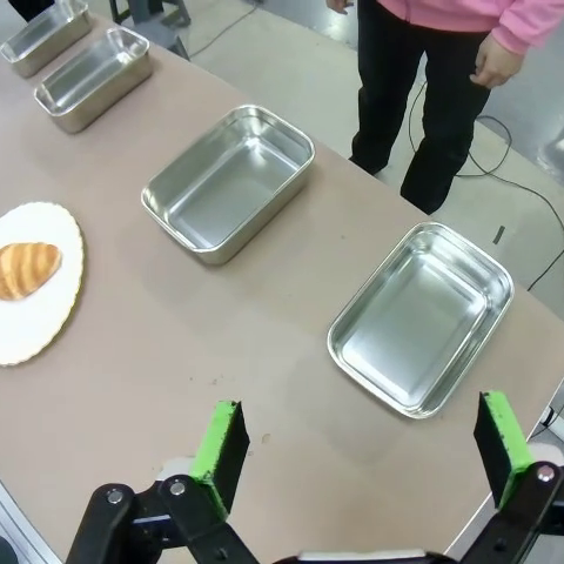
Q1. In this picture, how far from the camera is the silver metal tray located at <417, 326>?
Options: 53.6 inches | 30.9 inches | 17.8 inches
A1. 17.8 inches

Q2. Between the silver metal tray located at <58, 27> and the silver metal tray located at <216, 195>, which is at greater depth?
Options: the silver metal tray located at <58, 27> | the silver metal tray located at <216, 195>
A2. the silver metal tray located at <58, 27>

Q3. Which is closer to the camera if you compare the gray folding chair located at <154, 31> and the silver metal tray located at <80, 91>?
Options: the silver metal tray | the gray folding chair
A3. the silver metal tray

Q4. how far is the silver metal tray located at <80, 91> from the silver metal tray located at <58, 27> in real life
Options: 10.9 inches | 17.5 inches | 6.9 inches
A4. 10.9 inches

